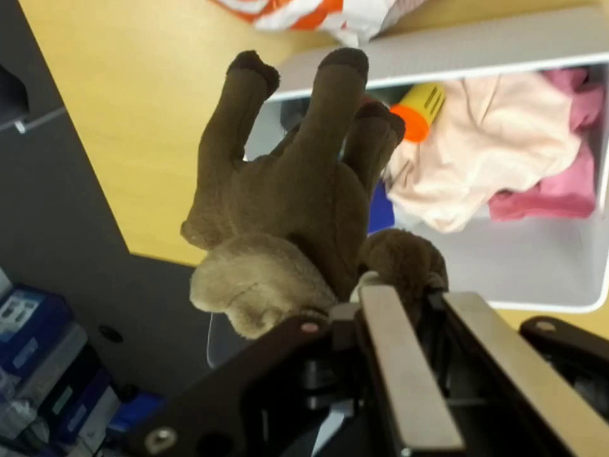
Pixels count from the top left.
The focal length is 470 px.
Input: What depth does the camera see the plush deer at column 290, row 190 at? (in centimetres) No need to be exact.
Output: The depth of the plush deer at column 290, row 190 is 18cm.
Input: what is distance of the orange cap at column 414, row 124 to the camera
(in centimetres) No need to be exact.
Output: The orange cap at column 414, row 124 is at a depth of 49cm.
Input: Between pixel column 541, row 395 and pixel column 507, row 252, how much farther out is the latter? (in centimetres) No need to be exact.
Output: In this image, pixel column 507, row 252 is behind pixel column 541, row 395 by roughly 51cm.
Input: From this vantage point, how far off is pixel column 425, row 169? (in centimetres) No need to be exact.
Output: The camera sees pixel column 425, row 169 at a depth of 54cm.
